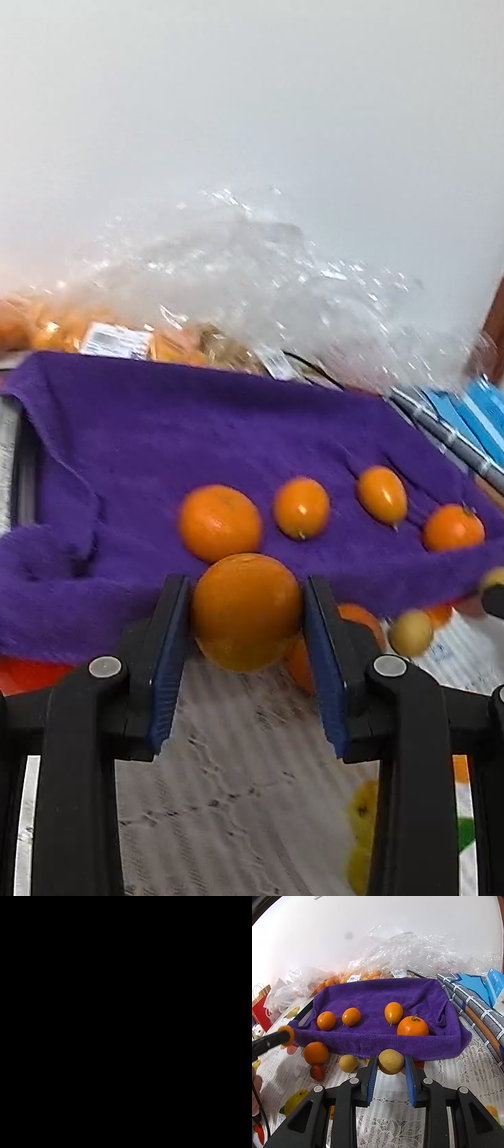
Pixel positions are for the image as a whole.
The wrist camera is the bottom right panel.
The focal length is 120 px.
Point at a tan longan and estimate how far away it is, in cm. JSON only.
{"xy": [391, 1063], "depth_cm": 10.9}
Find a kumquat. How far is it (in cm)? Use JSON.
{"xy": [393, 1012], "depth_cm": 19.7}
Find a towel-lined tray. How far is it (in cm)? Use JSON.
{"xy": [381, 992], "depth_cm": 30.5}
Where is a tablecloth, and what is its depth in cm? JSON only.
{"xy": [447, 1080], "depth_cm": 12.7}
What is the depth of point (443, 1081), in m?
0.127
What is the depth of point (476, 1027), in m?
0.169
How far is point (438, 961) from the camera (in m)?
0.343
